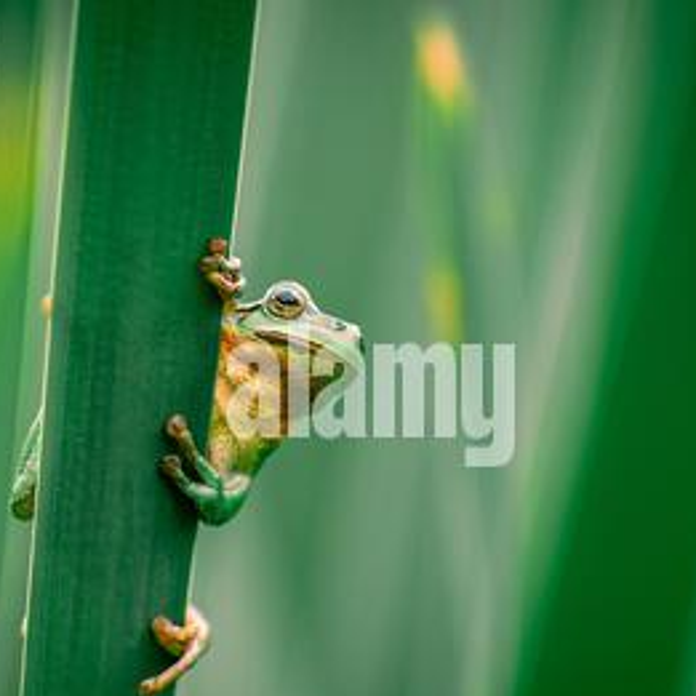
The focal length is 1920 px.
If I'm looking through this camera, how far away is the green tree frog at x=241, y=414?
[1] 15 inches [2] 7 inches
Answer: [2]
